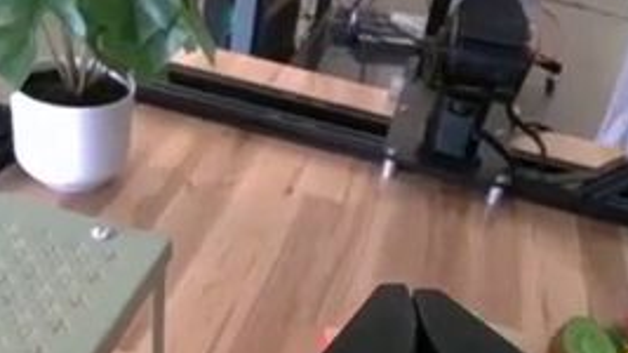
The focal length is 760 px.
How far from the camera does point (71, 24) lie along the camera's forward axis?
1.673 feet

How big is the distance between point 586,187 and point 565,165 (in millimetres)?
52

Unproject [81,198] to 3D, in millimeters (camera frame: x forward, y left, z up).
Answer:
(640, 194, -19)

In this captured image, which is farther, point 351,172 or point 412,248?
point 351,172

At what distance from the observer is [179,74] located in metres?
0.86

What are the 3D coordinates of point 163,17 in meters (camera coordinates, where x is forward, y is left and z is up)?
(0.531, 0.103, 0.109)

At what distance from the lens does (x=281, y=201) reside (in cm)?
68.8

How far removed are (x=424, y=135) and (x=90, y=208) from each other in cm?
34.4

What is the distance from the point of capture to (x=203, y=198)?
2.204 ft

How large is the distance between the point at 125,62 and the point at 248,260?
0.18 metres

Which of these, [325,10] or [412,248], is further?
[325,10]

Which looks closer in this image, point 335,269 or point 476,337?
point 476,337

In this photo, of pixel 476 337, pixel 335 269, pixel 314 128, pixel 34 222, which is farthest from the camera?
pixel 314 128

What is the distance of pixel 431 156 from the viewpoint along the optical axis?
76.8cm

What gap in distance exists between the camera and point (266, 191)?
69.6cm

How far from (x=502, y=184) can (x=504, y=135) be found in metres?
0.07

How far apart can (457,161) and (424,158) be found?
3.4cm

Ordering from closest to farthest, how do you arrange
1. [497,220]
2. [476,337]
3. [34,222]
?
[476,337] → [34,222] → [497,220]

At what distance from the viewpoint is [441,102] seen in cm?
76.4

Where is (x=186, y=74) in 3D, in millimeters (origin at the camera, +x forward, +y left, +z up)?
(864, 142, 114)

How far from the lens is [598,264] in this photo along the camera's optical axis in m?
0.68

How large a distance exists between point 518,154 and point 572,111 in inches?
104.31

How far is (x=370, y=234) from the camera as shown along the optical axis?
664mm
